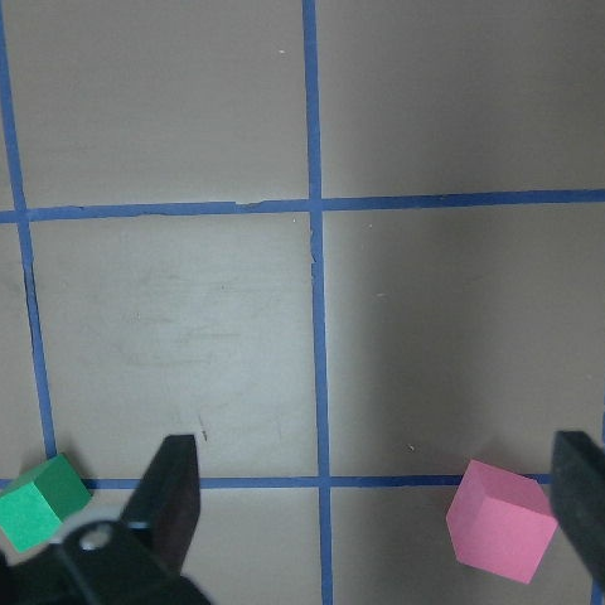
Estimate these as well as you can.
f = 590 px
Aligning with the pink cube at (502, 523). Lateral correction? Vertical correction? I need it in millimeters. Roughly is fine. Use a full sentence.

In the plane at right angles to the fingers, the tool must move to align with the pink cube at (502, 523) by 112 mm to the right and 185 mm down.

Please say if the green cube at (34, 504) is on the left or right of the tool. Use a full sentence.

To center on the green cube at (34, 504), the arm must translate left.

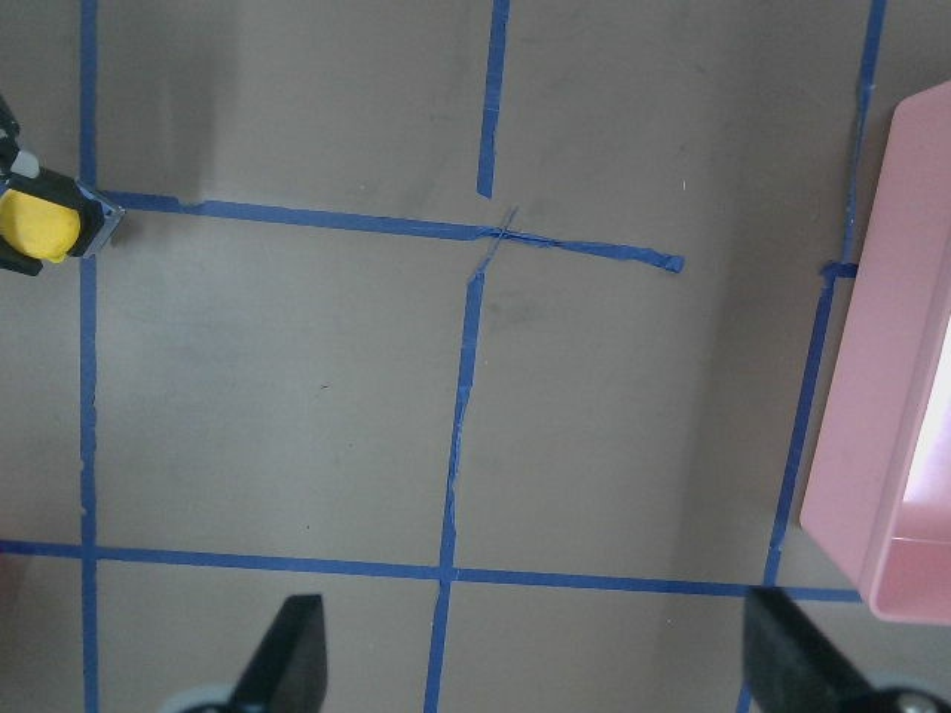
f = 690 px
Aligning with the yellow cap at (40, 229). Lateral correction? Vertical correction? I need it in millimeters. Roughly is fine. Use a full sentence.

In the plane at right angles to the fingers, the tool must move to align with the yellow cap at (40, 229) by 236 mm to the left and 103 mm up.

